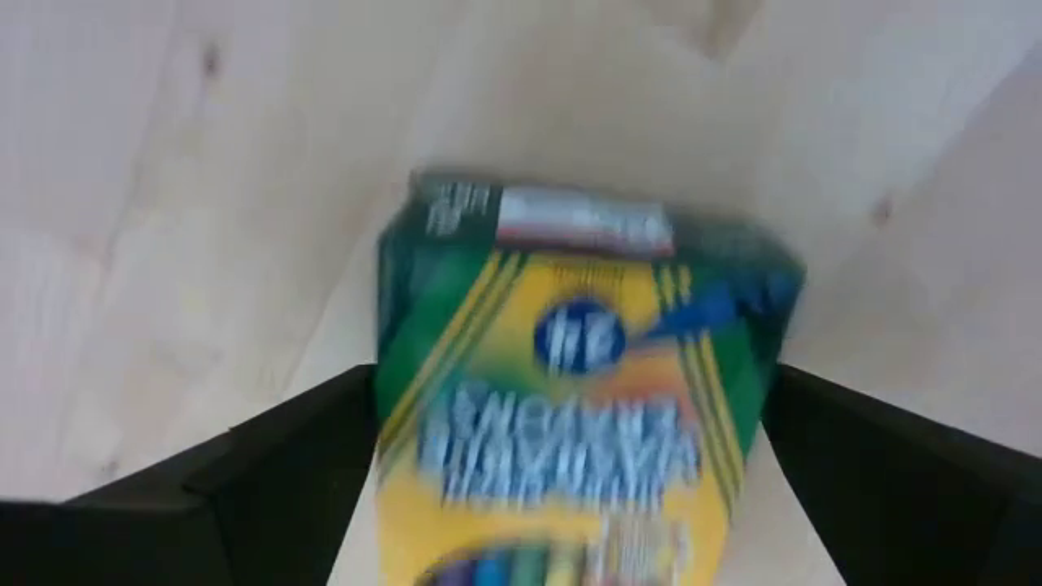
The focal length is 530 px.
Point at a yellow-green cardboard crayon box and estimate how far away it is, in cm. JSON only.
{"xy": [583, 310], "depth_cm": 8.5}
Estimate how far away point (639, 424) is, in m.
0.091
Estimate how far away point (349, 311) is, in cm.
11.6
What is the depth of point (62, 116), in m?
0.103
